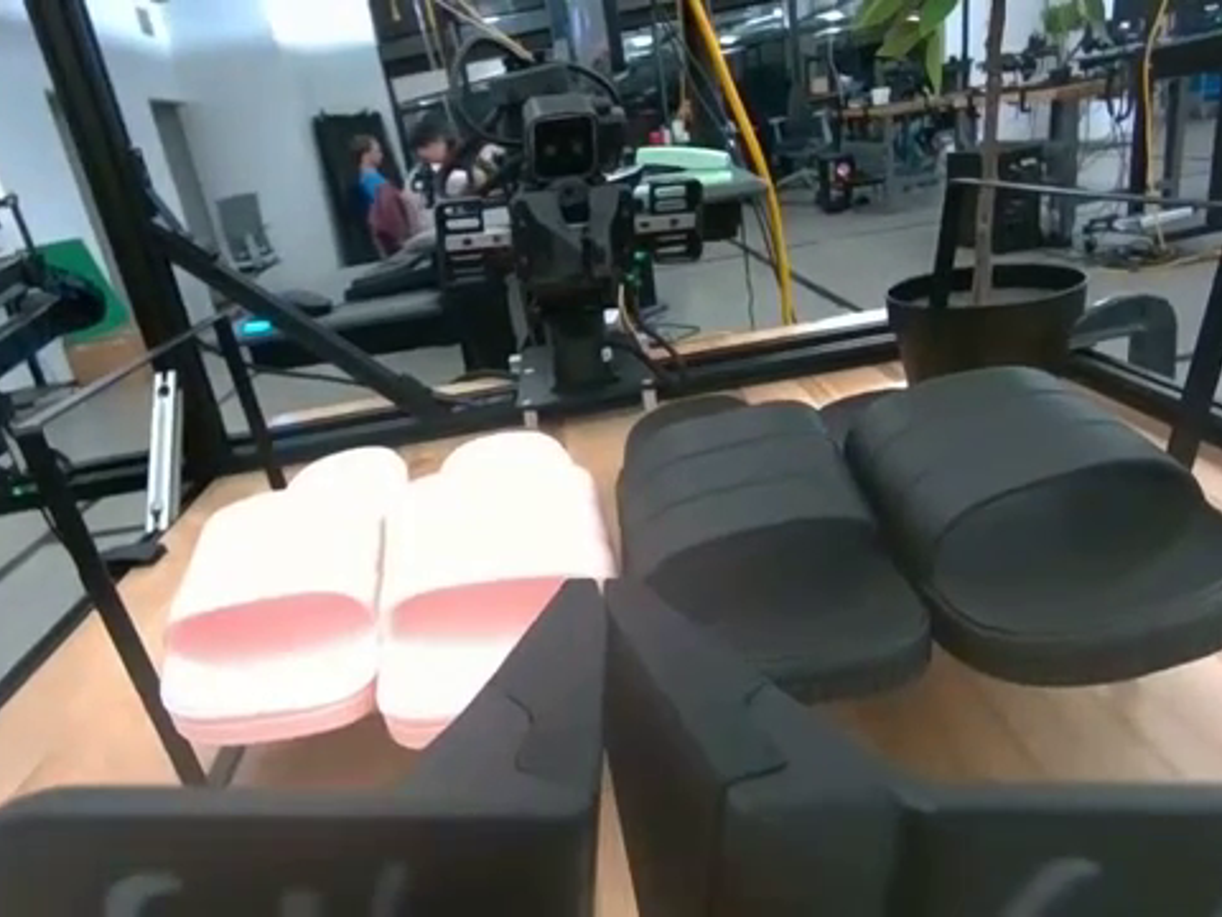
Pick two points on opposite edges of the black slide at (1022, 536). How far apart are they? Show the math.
True size ≈ 9.4 cm
Edges: (917, 590), (1174, 461)
Apparent size = √((1174 − 917)² + (590 − 461)²) = 288 px
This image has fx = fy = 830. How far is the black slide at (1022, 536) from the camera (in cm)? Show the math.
Depth = focal length × true size ÷ apparent size = 830 × 9.4 ÷ 288 = 27.1 cm
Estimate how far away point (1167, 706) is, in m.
0.306
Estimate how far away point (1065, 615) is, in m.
0.248
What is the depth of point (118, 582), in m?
0.590
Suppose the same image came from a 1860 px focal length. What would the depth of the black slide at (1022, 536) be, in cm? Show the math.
Depth = focal length × true size ÷ apparent size = 1860 × 9.4 ÷ 288 = 60.7 cm
